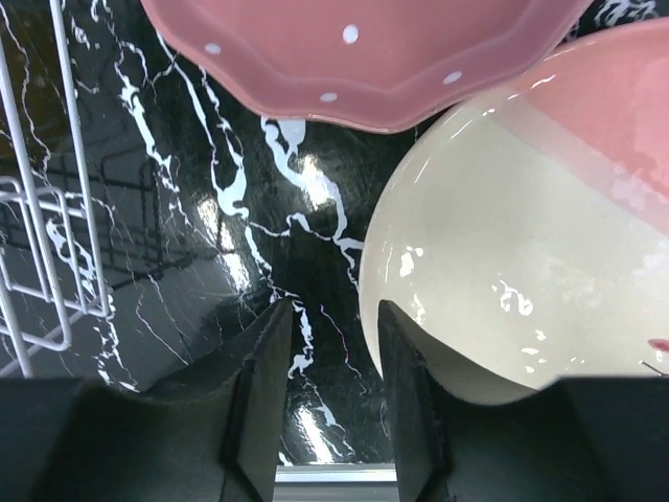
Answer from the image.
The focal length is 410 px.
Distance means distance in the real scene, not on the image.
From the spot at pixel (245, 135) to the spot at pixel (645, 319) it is 19.0 cm.
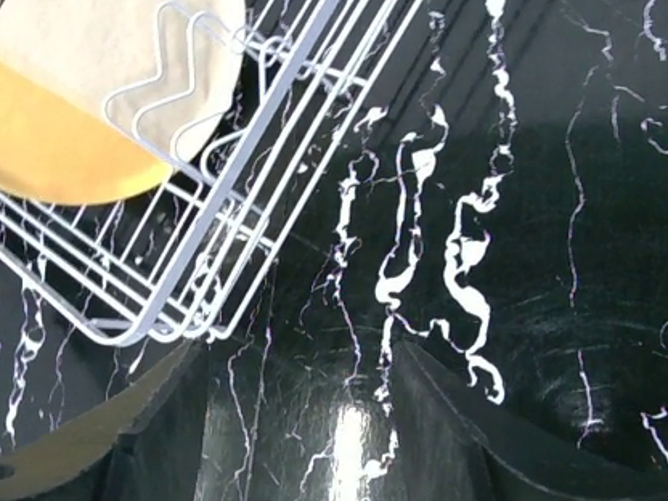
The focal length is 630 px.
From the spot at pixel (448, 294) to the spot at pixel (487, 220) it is 4.5 cm.
